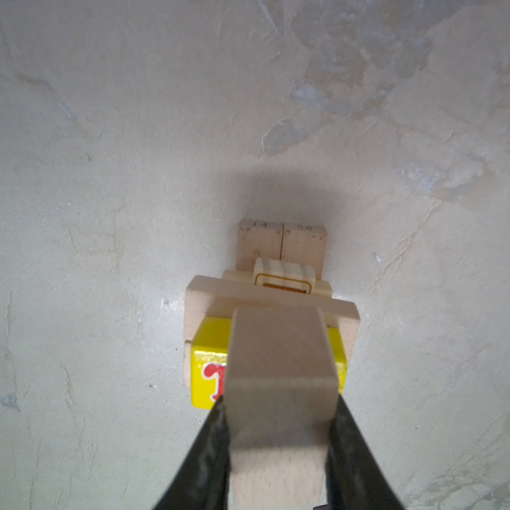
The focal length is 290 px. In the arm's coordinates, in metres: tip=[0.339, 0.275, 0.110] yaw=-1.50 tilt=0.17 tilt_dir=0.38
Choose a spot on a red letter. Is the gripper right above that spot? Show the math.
Red letter: at (211, 375)
Going straight down, the gripper lands at: (274, 415)
Error right in the image ≈ -0.025 m
Error up in the image ≈ 0.001 m
Image right, in the arm's axes = (cos(yaw), sin(yaw)) = (cos(-1.50), sin(-1.50)) = (0.071, -0.997)
Image up, in the arm's axes = (-sin(yaw), cos(yaw)) = (0.997, 0.071)
Move = error right * image right + error up * image up = -0.025 * (0.071, -0.997) + 0.001 * (0.997, 0.071) = (-0.001, 0.025) m
Target = tip + move = (0.339, 0.275) + (-0.001, 0.025) = (0.338, 0.300) m
Distance to move = sqrt((-0.001)^2 + 0.025^2) = 0.025 m
Lined up (within 0.02 m)? 0.025 >= 0.02, so no
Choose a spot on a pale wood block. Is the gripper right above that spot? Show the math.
Pale wood block: at (281, 353)
Going straight down, the gripper lands at: (274, 415)
Error right in the image ≈ 0.002 m
Error up in the image ≈ 0.026 m
Image right, in the arm's axes = (cos(yaw), sin(yaw)) = (cos(-1.50), sin(-1.50)) = (0.071, -0.997)
Image up, in the arm's axes = (-sin(yaw), cos(yaw)) = (0.997, 0.071)
Move = error right * image right + error up * image up = 0.002 * (0.071, -0.997) + 0.026 * (0.997, 0.071) = (0.026, 0.000) m
Target = tip + move = (0.339, 0.275) + (0.026, 0.000) = (0.365, 0.275) m
Distance to move = sqrt(0.026^2 + 0.000^2) = 0.026 m
Lined up (within 0.02 m)? 0.026 >= 0.02, so no
